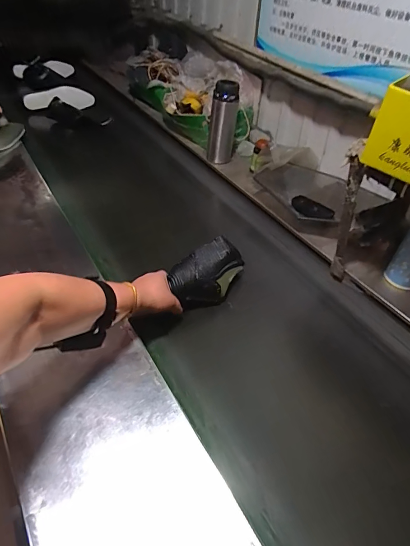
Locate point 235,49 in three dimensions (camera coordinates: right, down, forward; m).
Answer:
(0.098, -0.710, 1.153)

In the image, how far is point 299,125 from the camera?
1124 millimetres

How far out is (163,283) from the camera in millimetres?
648

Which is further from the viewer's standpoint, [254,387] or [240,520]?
[254,387]

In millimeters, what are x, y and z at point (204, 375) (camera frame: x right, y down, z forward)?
(-1, 176, 621)

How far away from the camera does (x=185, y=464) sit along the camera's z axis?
480 millimetres

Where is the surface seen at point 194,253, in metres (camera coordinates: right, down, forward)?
(-0.020, -0.038, 0.723)

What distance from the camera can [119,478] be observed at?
470 millimetres

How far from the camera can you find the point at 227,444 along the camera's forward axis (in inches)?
21.16

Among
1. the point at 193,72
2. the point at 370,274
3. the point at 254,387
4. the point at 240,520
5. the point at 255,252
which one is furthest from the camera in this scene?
the point at 193,72

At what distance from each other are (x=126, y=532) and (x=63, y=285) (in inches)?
12.01

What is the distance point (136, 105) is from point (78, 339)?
1208 millimetres

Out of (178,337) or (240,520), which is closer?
(240,520)

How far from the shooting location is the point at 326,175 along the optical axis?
106.3 cm

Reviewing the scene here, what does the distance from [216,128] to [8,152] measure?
0.630 meters

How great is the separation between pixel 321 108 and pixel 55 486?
1.026 m

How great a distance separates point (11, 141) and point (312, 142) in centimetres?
91.0

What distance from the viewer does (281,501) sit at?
1.628 feet

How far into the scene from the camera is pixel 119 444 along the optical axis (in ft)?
1.616

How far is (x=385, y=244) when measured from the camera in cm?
84.4

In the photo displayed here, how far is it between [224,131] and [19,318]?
0.922m

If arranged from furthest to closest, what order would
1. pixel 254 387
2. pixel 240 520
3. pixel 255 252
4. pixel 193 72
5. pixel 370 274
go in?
1. pixel 193 72
2. pixel 255 252
3. pixel 370 274
4. pixel 254 387
5. pixel 240 520
